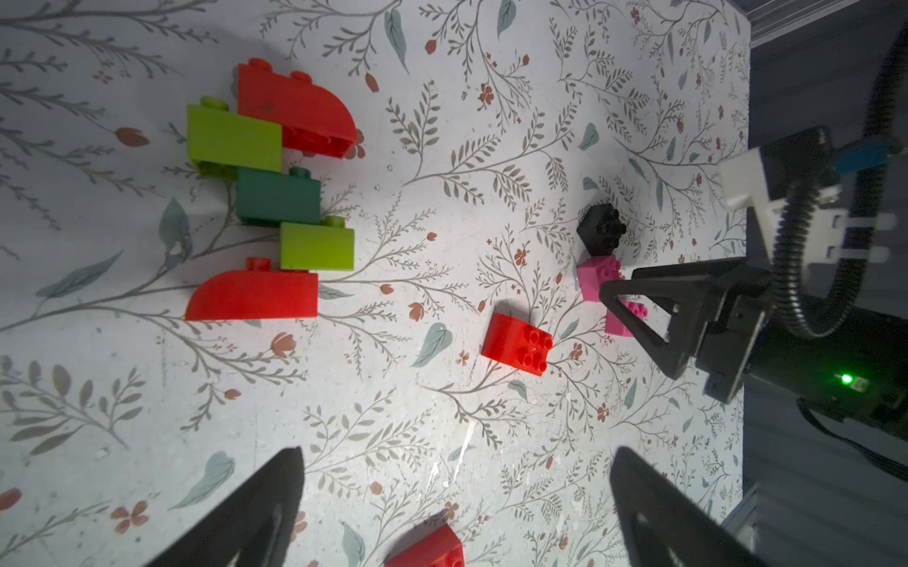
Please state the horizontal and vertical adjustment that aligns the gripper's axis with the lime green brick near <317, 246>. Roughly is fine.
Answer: 62 millimeters to the left and 36 millimeters up
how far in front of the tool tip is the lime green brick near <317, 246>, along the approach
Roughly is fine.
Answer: roughly 74 millimeters
